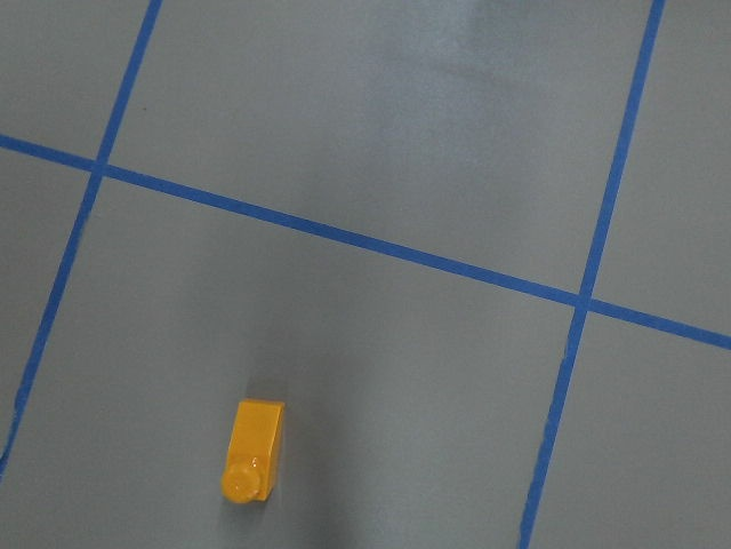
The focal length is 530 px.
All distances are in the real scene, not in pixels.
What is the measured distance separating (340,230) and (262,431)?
0.535 feet

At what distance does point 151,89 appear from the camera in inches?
17.04

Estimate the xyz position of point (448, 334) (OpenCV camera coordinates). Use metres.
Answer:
(0.064, 0.048, 0.413)

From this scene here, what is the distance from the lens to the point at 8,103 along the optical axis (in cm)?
43.3

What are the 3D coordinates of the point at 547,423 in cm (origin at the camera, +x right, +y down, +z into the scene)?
(13.9, 11.6, 40.7)

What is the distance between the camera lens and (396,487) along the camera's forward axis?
0.403 meters

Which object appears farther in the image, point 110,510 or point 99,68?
point 99,68

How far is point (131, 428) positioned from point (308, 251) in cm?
19.4

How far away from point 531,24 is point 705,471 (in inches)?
14.94

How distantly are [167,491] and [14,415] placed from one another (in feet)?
0.441

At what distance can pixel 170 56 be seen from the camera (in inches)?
17.14

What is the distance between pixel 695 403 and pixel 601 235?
14.8 cm

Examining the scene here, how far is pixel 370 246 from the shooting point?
420 millimetres

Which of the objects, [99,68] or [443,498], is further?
[99,68]

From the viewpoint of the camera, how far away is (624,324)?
16.27 inches

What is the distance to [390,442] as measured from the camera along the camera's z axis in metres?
0.406

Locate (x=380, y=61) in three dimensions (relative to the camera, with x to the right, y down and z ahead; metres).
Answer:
(0.011, -0.174, 0.434)

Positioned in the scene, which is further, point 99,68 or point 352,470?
point 99,68

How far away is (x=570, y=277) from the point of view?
1.368 ft

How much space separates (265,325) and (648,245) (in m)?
0.309

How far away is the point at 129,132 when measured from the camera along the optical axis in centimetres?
43.0
